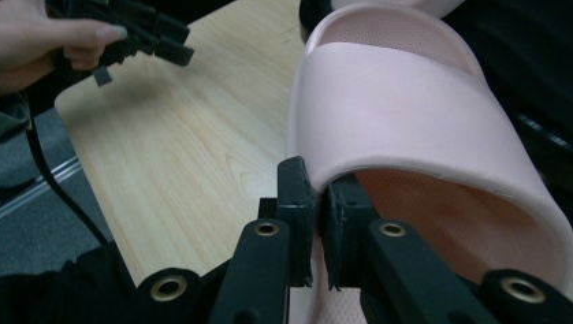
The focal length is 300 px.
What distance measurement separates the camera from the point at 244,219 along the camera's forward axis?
0.260 m

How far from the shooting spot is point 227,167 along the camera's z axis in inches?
11.68

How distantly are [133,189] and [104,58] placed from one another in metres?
0.137

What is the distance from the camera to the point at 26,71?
272 mm

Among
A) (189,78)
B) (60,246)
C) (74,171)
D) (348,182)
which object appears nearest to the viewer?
(348,182)

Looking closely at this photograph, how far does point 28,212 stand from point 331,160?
57.19 inches

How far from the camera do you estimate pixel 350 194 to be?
82 millimetres

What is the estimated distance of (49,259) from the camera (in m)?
0.996

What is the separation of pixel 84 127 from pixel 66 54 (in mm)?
116

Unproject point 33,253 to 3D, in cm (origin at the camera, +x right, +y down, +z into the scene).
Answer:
(-87.4, 31.7, 101.7)

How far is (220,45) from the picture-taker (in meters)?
0.432

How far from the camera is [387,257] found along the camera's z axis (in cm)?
6.1

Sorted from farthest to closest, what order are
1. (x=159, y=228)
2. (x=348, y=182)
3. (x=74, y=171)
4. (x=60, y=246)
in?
(x=74, y=171)
(x=60, y=246)
(x=159, y=228)
(x=348, y=182)

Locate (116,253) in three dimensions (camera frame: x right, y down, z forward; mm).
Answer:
(-180, 98, 314)

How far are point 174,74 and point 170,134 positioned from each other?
0.114 meters

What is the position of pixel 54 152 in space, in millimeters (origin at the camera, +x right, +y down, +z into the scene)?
(-1009, -42, 1276)

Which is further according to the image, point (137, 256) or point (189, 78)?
point (189, 78)

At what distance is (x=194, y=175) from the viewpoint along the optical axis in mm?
296

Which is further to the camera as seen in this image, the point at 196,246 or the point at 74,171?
the point at 74,171

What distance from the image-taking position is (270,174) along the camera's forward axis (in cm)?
28.4

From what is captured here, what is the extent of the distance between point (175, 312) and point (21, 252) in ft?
4.472

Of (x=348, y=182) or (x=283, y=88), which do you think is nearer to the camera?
(x=348, y=182)

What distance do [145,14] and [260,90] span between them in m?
0.160
